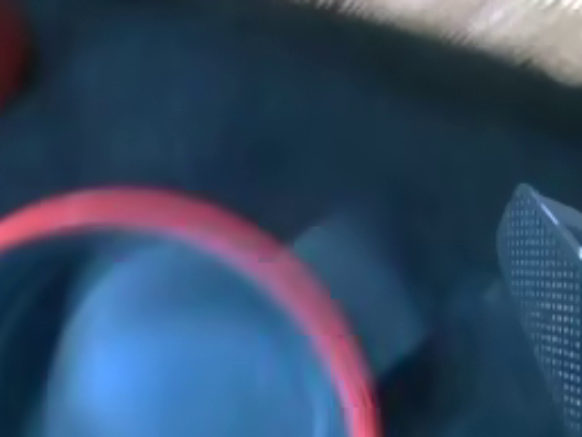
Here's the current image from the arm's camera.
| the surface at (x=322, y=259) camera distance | 21 centimetres |
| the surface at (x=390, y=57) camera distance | 27 centimetres |
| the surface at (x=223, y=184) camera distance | 27 centimetres |
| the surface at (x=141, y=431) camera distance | 27 centimetres |
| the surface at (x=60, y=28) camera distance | 27 centimetres |
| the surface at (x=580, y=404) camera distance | 11 centimetres |
